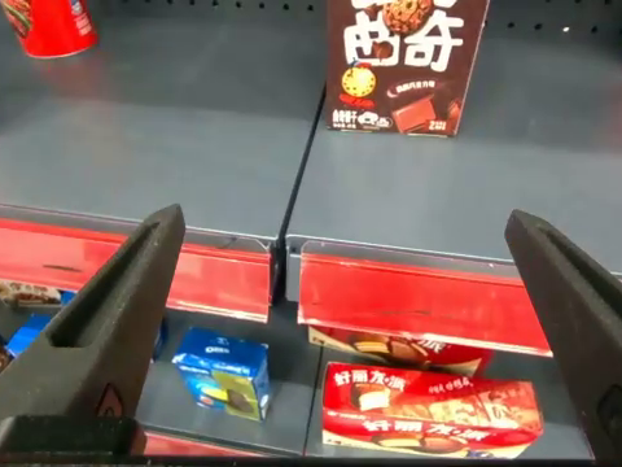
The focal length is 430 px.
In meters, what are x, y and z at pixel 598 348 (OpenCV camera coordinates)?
(0.055, 0.022, 0.080)

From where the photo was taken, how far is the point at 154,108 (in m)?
0.32

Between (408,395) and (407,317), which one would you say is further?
(408,395)

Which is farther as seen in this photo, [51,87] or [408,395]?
[408,395]

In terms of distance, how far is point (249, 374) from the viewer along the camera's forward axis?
1.603 ft

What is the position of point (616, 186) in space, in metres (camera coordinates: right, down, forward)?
(0.180, -0.028, 0.246)

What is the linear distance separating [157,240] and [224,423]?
54.2 centimetres

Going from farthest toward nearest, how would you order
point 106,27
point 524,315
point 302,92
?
1. point 106,27
2. point 302,92
3. point 524,315

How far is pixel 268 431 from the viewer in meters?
0.57

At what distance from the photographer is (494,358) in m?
0.61

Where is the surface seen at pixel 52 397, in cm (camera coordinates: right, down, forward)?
(-4.0, 2.5, 6.6)

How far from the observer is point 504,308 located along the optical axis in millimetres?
207

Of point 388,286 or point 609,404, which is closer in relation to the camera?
point 609,404

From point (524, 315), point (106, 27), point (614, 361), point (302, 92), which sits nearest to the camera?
point (614, 361)

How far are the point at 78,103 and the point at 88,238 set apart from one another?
15.4cm

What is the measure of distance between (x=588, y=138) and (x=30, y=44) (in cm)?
46.8

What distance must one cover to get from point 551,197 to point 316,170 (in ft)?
0.45

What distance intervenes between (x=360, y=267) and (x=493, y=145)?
135 mm

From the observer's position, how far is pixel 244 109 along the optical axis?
12.43 inches

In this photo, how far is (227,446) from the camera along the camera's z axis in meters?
0.56

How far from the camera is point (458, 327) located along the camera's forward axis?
214 mm

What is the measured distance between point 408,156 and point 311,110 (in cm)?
8.5

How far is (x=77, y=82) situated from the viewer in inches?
14.12
